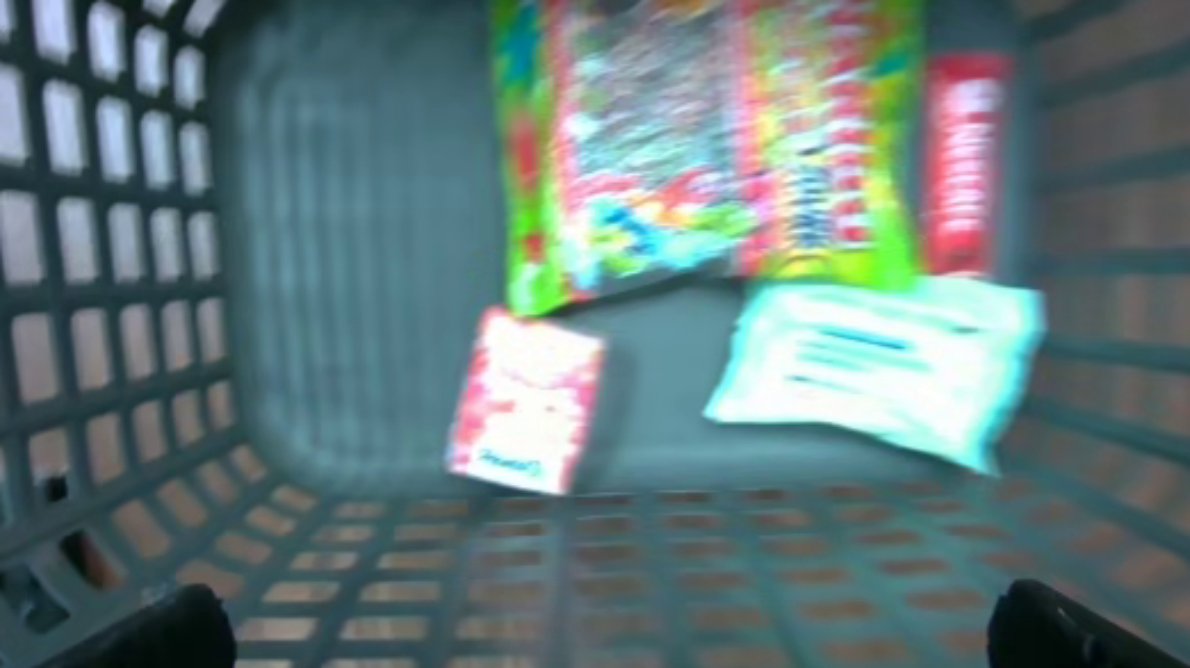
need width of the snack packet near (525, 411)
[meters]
About 0.054 meters
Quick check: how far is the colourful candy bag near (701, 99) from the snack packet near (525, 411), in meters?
About 0.146 meters
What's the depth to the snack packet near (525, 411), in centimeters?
About 31.1 centimeters
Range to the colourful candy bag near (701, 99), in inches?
About 11.7 inches
